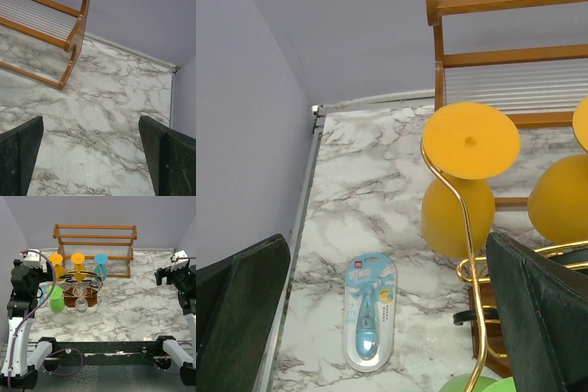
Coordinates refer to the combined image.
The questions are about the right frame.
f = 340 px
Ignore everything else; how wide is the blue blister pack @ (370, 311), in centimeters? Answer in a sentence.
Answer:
The blue blister pack @ (370, 311) has a width of 7.5 cm.
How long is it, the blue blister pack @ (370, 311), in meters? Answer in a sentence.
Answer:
Physically, the blue blister pack @ (370, 311) is about 0.168 m in length.
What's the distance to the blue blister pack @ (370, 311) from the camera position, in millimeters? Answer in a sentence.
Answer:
The distance between the lens and the blue blister pack @ (370, 311) is 486 mm.
